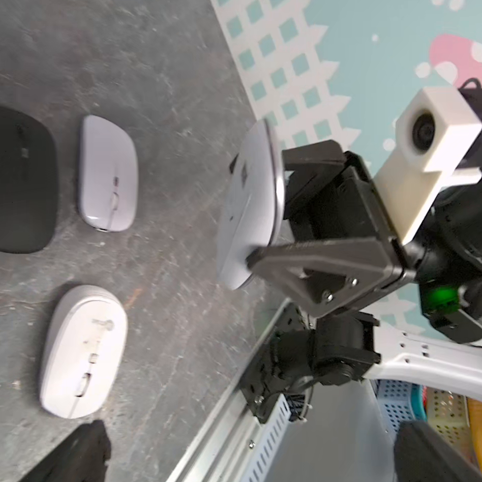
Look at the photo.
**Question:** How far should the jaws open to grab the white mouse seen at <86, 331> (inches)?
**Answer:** 2.3in.

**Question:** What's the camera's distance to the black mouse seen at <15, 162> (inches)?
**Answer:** 10.2in.

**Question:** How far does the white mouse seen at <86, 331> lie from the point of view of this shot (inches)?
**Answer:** 10.6in.

